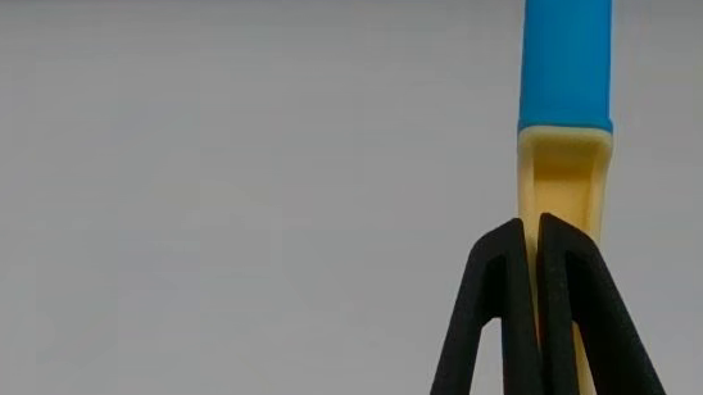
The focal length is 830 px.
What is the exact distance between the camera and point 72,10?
1.398ft

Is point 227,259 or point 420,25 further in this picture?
point 420,25

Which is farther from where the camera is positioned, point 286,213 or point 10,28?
point 10,28

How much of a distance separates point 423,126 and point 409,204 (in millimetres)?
40

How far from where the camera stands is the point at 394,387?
308mm

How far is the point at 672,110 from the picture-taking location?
0.358m

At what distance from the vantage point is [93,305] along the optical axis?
34.2cm

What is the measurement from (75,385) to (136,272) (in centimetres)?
5.0

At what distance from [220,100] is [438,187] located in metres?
0.109

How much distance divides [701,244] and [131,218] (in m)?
0.236

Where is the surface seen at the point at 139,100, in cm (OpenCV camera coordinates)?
(-9.4, -4.2, 39.4)

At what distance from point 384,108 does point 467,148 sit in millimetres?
43

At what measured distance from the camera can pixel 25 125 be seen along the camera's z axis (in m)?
0.394

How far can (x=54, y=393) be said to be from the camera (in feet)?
1.062

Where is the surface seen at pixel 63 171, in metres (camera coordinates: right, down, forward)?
(-0.123, -0.010, 0.378)

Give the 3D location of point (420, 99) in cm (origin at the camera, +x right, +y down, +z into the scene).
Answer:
(3.2, -4.3, 37.6)

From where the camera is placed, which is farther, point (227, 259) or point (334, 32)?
point (334, 32)

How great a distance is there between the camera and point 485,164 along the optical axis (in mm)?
355

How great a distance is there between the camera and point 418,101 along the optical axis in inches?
14.78

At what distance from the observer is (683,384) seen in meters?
0.294

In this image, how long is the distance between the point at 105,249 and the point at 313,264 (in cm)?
8.7
